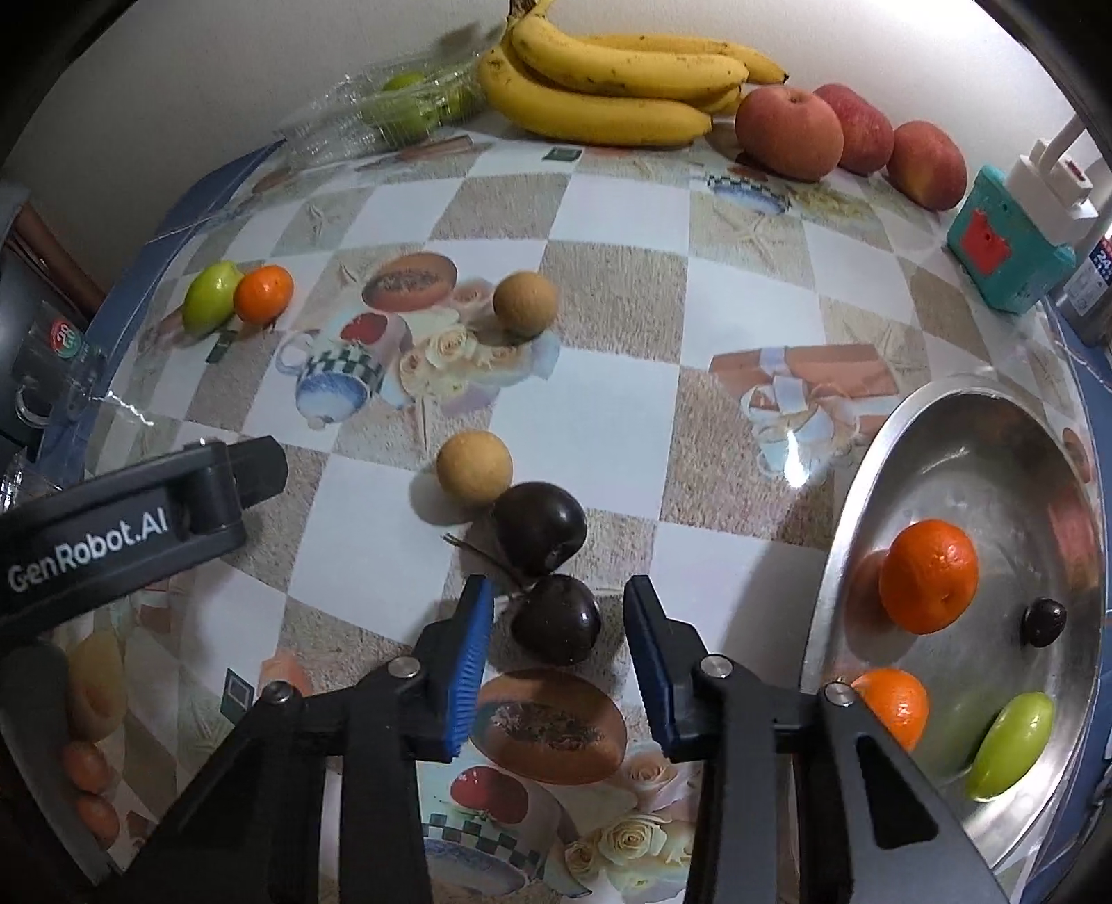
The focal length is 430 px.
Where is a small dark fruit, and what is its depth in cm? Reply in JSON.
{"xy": [557, 623], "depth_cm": 11.5}
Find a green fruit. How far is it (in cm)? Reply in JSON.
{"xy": [206, 306], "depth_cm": 18.0}
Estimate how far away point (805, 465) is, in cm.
13.9
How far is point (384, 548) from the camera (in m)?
0.146
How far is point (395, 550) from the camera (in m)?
0.146
